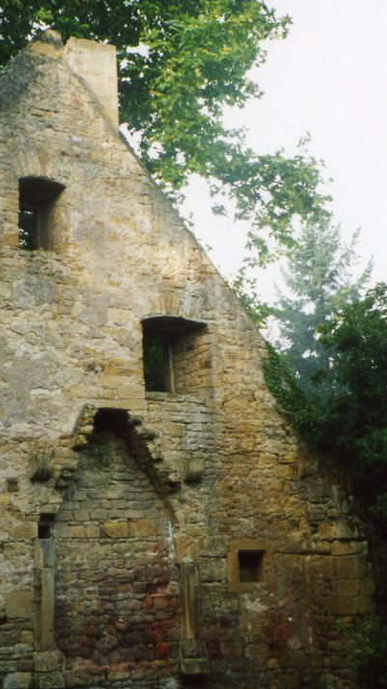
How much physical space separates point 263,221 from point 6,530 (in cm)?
1071

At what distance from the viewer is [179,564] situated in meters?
9.97

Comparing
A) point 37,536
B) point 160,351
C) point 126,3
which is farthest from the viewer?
point 126,3

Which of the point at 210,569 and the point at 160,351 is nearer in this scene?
the point at 210,569

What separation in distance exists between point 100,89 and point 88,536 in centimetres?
623

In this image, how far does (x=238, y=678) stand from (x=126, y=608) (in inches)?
65.8

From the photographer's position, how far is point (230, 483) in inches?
416

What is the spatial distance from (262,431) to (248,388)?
596 mm

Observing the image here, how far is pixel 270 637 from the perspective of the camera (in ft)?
33.9

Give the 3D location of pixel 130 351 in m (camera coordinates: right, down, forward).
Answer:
(-0.77, 0.09, 10.25)

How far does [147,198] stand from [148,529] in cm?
429

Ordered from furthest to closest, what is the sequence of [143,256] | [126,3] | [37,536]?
1. [126,3]
2. [143,256]
3. [37,536]

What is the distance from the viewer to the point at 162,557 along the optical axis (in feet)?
32.6

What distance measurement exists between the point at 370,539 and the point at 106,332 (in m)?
4.20

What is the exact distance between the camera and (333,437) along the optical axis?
35.9 ft

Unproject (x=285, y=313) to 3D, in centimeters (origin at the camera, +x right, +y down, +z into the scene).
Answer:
(380, -129, 3432)

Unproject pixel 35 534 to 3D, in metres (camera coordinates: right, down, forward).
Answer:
(-1.71, 2.06, 9.04)

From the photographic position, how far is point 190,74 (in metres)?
15.0

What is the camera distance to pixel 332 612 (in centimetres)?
1037

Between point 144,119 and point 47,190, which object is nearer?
point 47,190

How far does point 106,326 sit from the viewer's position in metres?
10.2

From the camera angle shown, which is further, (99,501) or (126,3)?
(126,3)

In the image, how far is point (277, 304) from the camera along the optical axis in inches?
1391
